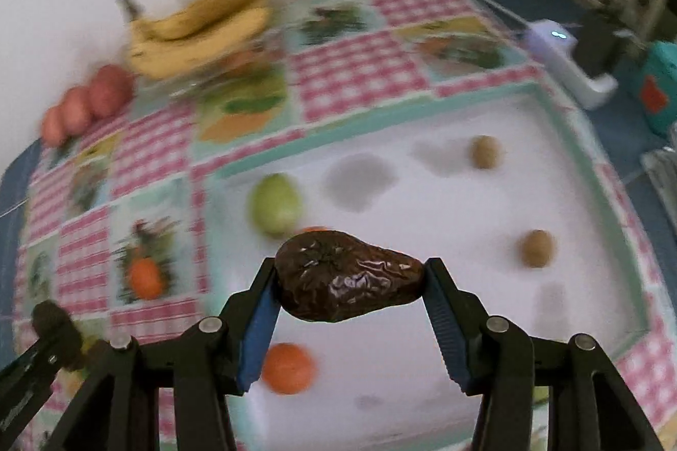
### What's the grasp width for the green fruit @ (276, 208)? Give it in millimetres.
Measured across, the green fruit @ (276, 208) comes to 37 millimetres.

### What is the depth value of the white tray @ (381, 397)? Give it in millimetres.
From the lens, the white tray @ (381, 397) is about 170 millimetres away.

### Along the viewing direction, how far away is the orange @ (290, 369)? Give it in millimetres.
The orange @ (290, 369) is at a depth of 163 millimetres.

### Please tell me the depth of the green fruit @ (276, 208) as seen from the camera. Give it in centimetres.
In camera coordinates, the green fruit @ (276, 208) has a depth of 20.7 centimetres.

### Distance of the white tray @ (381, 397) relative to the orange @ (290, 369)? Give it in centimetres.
The direct distance between the orange @ (290, 369) and the white tray @ (381, 397) works out to 6.3 centimetres.

